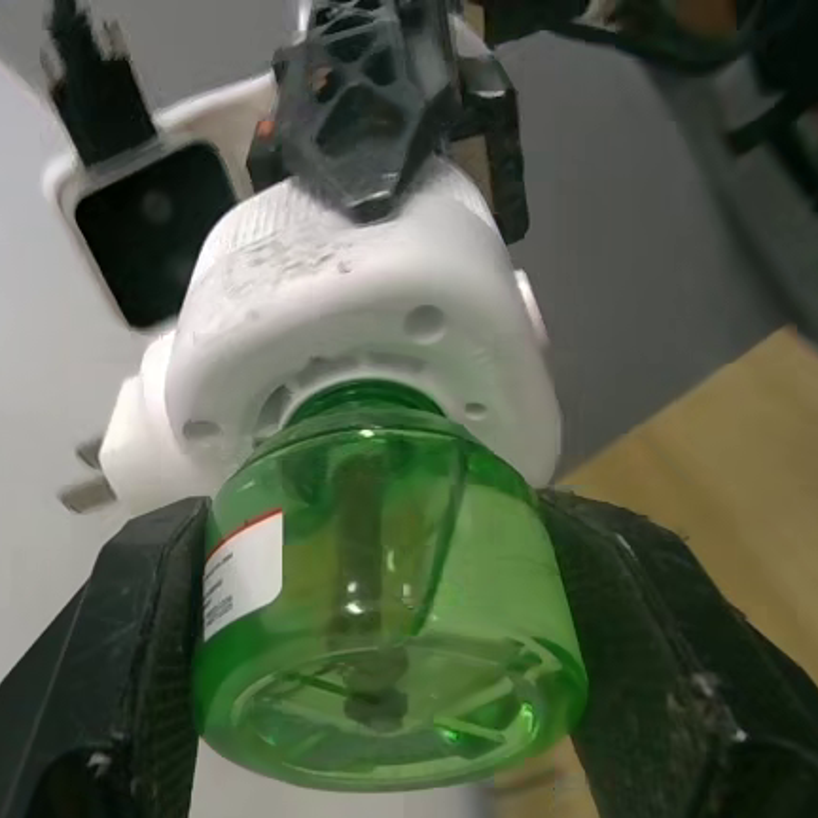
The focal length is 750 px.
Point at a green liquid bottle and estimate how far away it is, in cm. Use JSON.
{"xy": [381, 604], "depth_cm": 6.9}
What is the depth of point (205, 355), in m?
0.098
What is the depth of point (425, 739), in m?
0.083
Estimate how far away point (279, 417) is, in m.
0.107
